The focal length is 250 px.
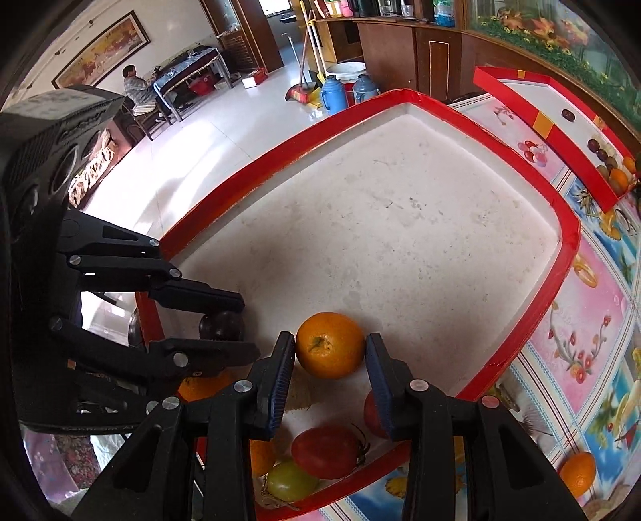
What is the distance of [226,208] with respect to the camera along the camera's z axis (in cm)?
17.5

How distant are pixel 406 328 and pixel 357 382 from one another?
4.1 cm

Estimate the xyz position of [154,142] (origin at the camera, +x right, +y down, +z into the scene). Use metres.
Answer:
(-2.270, -1.746, 2.288)

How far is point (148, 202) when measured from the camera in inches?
64.50

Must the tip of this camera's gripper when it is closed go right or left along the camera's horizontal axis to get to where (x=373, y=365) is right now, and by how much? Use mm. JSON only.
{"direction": "right", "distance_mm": 18}

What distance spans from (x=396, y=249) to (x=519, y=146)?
0.207 metres

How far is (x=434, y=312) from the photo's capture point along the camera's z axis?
0.440ft

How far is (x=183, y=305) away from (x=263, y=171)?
0.378 ft

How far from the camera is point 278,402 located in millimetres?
76

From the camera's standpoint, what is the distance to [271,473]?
98 mm

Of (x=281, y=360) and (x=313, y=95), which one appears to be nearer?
(x=281, y=360)

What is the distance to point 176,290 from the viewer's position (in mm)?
115

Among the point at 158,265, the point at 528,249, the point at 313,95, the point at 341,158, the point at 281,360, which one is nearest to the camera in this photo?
the point at 281,360

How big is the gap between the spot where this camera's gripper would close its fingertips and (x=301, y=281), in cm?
4.5

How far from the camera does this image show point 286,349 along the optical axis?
0.103m

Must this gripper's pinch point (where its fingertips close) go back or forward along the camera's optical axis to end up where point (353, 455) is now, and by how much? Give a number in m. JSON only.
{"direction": "back", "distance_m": 0.034}

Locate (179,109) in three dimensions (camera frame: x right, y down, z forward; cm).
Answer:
(-213.7, -241.7, 248.3)

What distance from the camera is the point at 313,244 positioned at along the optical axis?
163 mm

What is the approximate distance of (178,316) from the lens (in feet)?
0.531

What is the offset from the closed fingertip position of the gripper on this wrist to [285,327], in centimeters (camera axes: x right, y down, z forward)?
(-2.6, -0.5, 1.6)

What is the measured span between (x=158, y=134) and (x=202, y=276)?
3717 mm

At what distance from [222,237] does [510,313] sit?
214 millimetres

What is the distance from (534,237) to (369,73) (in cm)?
161.1

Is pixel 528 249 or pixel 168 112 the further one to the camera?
pixel 168 112

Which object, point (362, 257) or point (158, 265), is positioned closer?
point (158, 265)

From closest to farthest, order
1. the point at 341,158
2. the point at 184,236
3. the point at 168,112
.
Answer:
the point at 184,236 → the point at 341,158 → the point at 168,112

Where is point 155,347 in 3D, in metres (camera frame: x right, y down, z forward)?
(-0.076, 0.032, 0.086)
